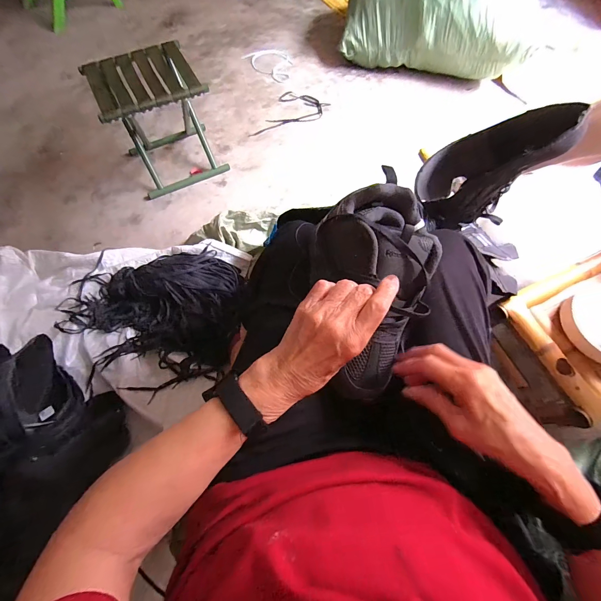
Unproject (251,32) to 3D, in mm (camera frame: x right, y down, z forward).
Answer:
(-251, -1376, 1540)

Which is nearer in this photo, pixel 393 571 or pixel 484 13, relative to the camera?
pixel 393 571

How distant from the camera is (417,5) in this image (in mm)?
1138

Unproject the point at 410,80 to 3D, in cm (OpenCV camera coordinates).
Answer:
(50.1, -100.1, 136.2)

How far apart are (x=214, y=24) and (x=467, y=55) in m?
1.252

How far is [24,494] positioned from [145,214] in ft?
2.734

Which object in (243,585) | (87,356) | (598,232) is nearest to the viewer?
(243,585)

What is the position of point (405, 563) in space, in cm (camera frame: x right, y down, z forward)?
(7.8, 19.6, 22.3)

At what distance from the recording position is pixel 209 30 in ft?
5.059

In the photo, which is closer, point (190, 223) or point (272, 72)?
point (190, 223)

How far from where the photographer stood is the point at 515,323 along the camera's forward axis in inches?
24.05

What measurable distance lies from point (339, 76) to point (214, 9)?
0.826 metres

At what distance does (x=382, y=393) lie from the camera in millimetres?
355

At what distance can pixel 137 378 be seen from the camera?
29.16 inches

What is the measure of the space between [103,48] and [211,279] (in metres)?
1.539

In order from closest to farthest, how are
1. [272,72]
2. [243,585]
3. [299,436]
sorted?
[243,585] < [299,436] < [272,72]

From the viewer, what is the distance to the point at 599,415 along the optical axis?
1.757 ft

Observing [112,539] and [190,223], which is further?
[190,223]

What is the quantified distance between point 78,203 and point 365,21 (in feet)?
4.382

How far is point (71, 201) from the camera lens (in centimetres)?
104.3

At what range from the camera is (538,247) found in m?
1.268

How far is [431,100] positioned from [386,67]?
0.253m

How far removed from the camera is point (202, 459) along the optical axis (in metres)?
0.258
